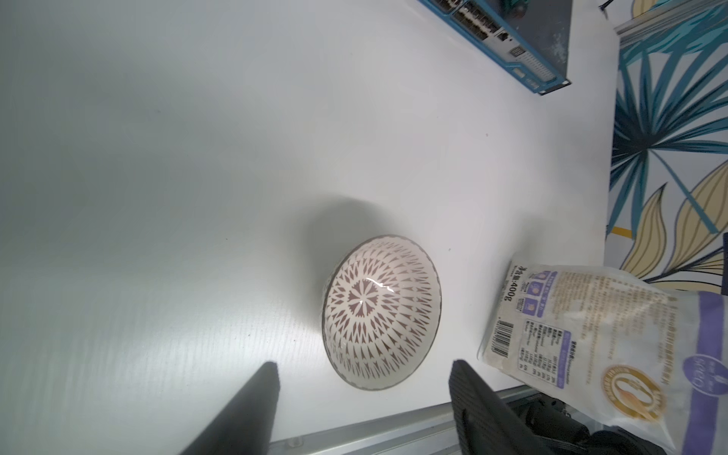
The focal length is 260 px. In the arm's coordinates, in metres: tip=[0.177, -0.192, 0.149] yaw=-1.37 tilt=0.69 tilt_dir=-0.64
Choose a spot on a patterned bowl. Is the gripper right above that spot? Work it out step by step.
Patterned bowl: pixel (382, 302)
Where the gripper would land: (275, 286)
Gap right in the image ≈ 0.097 m
Gap up in the image ≈ -0.024 m
Image right, in the arm's axes = (cos(yaw), sin(yaw)) = (cos(-1.37), sin(-1.37)) = (0.199, -0.980)
Image up, in the arm's axes = (-sin(yaw), cos(yaw)) = (0.980, 0.199)
Move = gap right × image right + gap up × image up = 0.097 × (0.199, -0.980) + (-0.024) × (0.980, 0.199) = (-0.004, -0.100) m
Target = tip + move = (0.177, -0.192) + (-0.004, -0.100) = (0.173, -0.292) m
Distance to move = √((-0.004)² + (-0.100)²) = 0.100 m
Lined up (within 0.02 m)? 0.100 ≥ 0.02, so no
